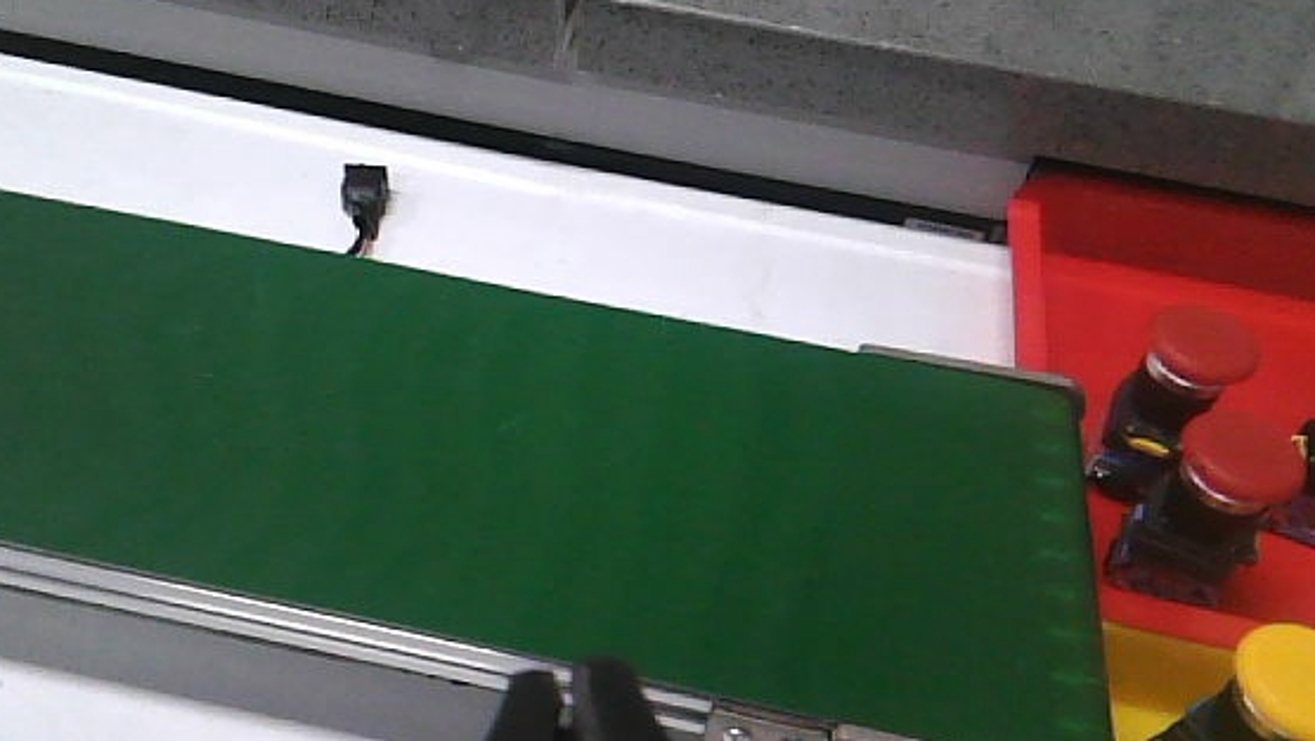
Quick check: is the red button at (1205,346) less than 6 centimetres wide?
Yes.

Which lateral direction should the red button be displaced in so that it is horizontally centred in the frame, the camera remaining stationary?
Left.

In which direction, left or right, would the red tray at (1110,252) need to slide to be horizontally centred in this wrist-camera image?
Left.

